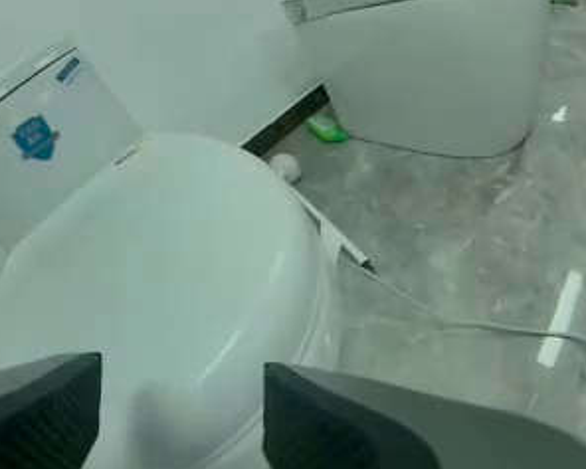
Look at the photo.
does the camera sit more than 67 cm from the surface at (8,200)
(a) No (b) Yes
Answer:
(a) No
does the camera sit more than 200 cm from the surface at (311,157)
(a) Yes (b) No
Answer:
(b) No
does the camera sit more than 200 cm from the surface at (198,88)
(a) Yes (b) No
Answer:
(b) No
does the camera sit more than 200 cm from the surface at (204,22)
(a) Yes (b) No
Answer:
(b) No
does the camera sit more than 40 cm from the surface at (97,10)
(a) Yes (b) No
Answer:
(a) Yes
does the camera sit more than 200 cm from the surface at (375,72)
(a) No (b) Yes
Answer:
(a) No
